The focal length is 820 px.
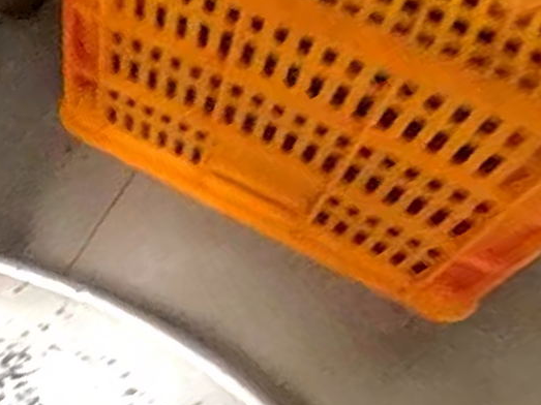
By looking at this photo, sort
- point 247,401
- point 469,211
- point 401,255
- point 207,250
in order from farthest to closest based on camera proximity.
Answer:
point 207,250, point 401,255, point 469,211, point 247,401

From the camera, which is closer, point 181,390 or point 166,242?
point 181,390

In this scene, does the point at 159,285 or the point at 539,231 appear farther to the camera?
the point at 159,285

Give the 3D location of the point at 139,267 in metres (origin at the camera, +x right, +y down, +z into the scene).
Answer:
(-0.123, 0.060, 0.768)

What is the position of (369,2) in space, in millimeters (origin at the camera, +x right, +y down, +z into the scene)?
(60, -126, 531)

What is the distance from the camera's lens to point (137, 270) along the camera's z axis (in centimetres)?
76.8

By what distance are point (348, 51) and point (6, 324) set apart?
0.981 ft

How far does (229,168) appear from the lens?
72.1cm

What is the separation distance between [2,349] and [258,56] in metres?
0.276

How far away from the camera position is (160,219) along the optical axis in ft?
2.558

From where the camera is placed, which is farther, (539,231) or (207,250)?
(207,250)

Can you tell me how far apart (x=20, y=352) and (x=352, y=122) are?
0.284 m

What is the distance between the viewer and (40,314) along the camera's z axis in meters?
0.565

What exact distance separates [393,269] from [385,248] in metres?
0.029

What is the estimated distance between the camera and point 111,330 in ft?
1.882

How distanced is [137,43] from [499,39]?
0.250 meters

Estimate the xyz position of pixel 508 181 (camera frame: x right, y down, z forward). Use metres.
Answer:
(0.143, -0.017, 0.574)

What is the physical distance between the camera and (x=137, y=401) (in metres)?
0.578

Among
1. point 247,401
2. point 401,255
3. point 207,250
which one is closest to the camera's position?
point 247,401

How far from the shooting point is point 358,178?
25.82 inches

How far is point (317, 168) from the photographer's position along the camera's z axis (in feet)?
2.190

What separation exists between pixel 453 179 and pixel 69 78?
32.8 centimetres

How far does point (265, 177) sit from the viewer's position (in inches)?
27.84
